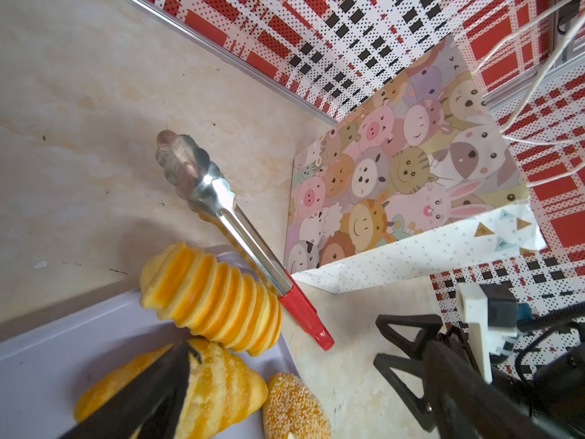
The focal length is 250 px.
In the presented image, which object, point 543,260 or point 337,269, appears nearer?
point 337,269

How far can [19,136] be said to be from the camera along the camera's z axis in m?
0.210

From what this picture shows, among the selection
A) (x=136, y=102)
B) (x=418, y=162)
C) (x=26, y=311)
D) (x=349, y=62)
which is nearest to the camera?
(x=26, y=311)

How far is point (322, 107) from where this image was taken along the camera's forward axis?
626mm

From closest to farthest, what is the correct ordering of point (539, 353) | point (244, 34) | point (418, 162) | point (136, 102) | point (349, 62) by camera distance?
point (418, 162) < point (136, 102) < point (244, 34) < point (349, 62) < point (539, 353)

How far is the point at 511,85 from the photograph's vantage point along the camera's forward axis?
24.22 inches

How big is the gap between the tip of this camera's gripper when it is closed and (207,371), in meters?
0.138

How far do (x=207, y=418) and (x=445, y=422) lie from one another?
6.83 inches

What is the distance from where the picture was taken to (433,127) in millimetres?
236

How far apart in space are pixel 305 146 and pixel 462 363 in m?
0.446

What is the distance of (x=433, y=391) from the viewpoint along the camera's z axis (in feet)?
0.279

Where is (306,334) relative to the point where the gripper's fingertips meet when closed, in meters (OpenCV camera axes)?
(0.015, 0.094, 0.240)

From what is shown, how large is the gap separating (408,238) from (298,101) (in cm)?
41.7

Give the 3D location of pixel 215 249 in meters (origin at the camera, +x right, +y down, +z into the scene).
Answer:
(-0.086, 0.032, 0.288)

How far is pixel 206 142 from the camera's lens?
1.081ft

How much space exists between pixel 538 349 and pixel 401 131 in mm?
682

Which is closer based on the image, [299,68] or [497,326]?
[497,326]

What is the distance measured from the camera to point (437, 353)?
83 millimetres

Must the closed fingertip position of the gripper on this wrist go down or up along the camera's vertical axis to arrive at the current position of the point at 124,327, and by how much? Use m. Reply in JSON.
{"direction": "down", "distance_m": 0.032}

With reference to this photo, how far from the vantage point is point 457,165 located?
206 mm

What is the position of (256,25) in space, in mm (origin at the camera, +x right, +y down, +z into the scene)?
(-61, -320, 435)

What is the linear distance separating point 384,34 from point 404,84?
0.274 metres

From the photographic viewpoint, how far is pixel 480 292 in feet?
0.767

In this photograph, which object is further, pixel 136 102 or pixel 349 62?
pixel 349 62

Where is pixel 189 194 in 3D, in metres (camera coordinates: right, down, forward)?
(-0.083, -0.019, 0.206)

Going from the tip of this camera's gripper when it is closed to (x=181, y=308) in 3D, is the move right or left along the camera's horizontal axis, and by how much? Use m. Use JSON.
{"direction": "left", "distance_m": 0.091}

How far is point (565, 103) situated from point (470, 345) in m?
0.682
